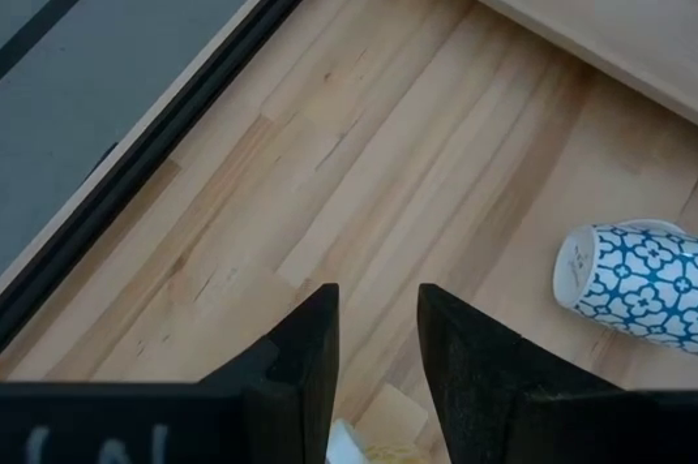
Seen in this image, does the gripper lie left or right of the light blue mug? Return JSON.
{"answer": "left"}
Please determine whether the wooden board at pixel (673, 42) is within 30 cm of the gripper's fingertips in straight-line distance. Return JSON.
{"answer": false}
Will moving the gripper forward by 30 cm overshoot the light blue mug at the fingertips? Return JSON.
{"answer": true}
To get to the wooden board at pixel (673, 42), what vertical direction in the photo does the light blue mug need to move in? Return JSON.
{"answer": "up"}
